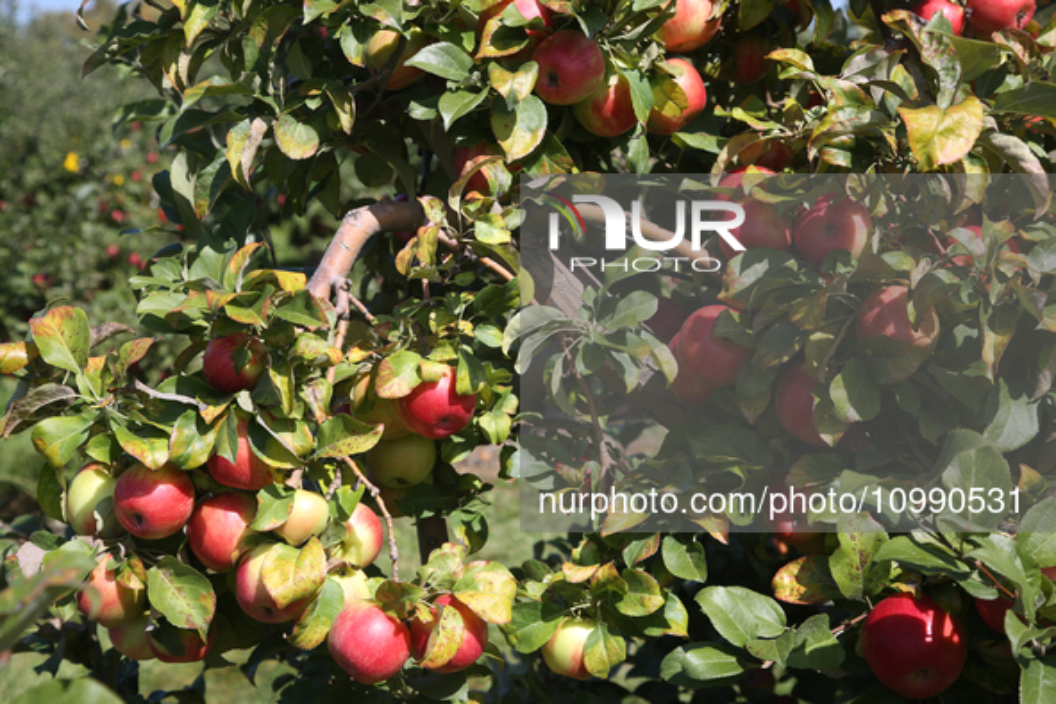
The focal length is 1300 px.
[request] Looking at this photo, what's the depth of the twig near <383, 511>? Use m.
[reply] 0.984 meters
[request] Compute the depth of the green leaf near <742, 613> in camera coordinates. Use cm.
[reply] 98.5 centimeters
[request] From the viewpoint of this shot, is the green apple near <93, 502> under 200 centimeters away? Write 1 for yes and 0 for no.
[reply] 1
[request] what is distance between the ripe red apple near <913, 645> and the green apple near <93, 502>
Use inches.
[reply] 23.7 inches
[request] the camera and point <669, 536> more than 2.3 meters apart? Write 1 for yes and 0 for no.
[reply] 0
